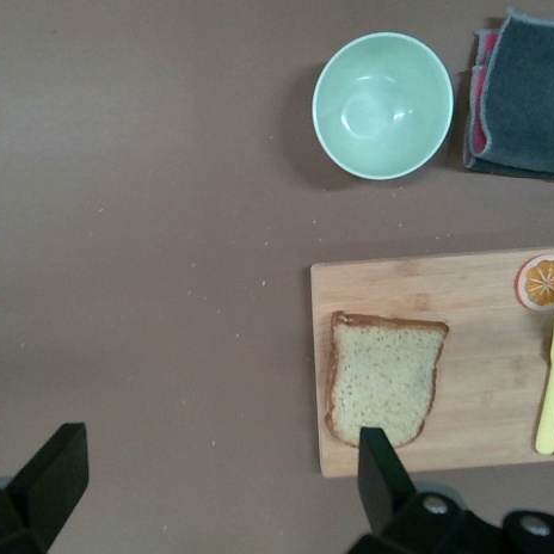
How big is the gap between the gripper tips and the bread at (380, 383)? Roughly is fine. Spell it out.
thirteen inches

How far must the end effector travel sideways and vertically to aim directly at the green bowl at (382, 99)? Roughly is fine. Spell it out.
right five inches, then up seven inches

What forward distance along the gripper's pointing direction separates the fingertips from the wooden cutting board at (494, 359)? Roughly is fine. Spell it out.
twelve inches

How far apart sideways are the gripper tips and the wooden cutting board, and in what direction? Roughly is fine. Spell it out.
right ten inches

